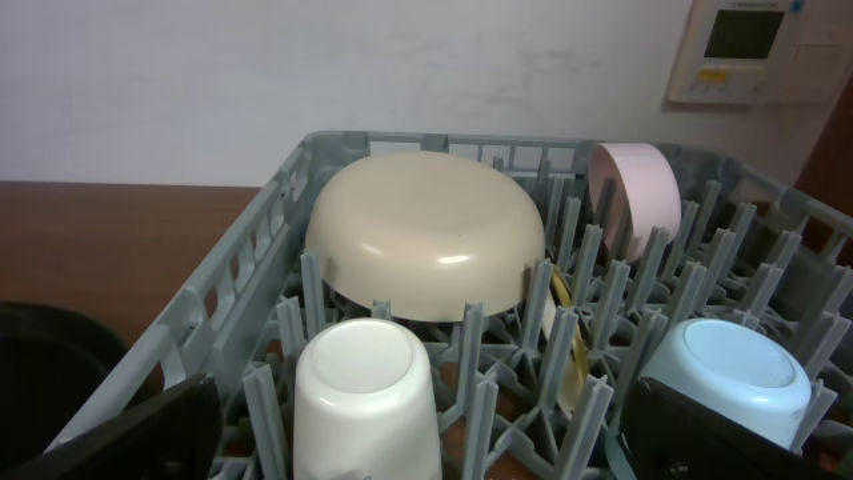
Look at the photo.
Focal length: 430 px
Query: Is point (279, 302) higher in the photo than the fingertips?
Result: yes
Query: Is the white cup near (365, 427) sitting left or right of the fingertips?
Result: left
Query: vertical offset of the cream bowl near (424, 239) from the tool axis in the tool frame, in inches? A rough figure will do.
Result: down: 2 inches
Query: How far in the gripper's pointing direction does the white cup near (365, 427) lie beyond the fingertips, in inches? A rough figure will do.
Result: about 2 inches
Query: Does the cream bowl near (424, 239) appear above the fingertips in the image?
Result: yes
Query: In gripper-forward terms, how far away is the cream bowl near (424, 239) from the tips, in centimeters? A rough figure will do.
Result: about 19 centimeters
